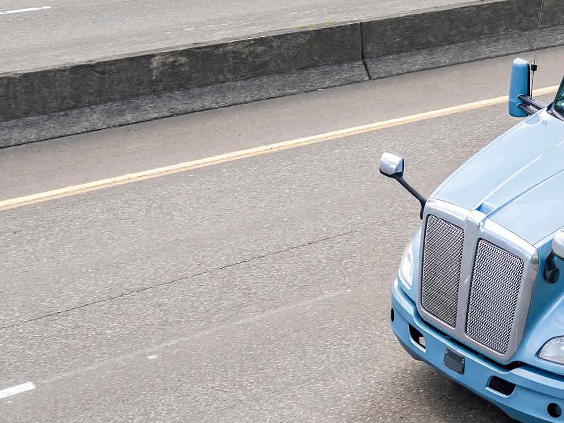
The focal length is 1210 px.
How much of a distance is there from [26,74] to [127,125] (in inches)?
49.1

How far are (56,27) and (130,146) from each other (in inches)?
171

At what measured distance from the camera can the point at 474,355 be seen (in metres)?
7.14

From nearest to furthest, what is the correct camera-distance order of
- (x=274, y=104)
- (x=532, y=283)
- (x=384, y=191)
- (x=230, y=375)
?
(x=532, y=283) < (x=230, y=375) < (x=384, y=191) < (x=274, y=104)

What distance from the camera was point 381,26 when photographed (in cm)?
1491

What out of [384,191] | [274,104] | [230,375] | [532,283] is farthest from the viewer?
[274,104]

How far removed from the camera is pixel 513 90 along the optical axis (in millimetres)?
8619

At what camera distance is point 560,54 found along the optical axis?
1607 cm

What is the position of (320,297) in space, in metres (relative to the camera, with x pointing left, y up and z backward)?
(-0.29, -0.65, -9.18)

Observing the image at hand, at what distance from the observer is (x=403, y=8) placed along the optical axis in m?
16.9

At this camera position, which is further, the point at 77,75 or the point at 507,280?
the point at 77,75

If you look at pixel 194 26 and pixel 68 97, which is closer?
pixel 68 97

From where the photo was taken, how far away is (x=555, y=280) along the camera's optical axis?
268 inches

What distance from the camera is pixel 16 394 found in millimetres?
7990

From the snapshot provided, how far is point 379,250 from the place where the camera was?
999cm

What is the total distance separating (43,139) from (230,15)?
465 cm

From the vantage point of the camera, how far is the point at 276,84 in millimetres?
14378

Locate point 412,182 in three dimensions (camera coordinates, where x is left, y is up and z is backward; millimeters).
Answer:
(-1231, 272, -11386)

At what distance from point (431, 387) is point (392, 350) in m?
0.56

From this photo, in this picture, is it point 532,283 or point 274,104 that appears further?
point 274,104

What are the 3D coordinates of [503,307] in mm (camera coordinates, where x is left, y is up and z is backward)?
(-1276, -555, -6908)

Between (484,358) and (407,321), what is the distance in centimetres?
68

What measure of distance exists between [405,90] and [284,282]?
5701mm
